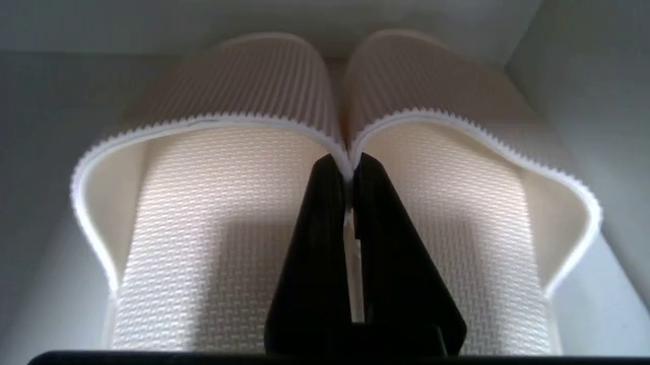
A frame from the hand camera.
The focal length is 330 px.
camera-to-spot at column 50, row 342 distance (centimeters): 17
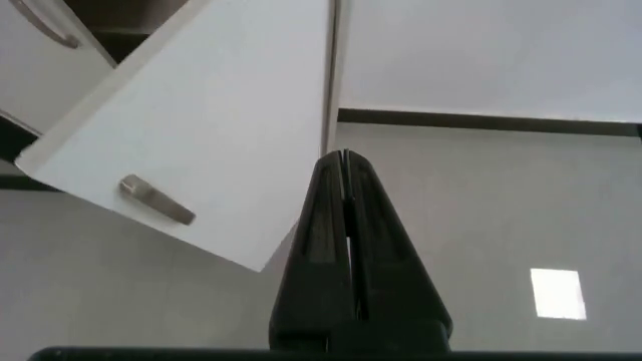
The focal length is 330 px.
camera-to-spot at column 430, row 176 distance (centimeters): 105
